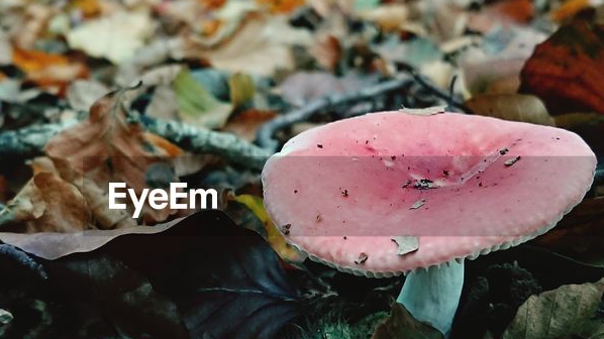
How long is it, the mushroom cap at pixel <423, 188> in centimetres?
approx. 6.1 cm
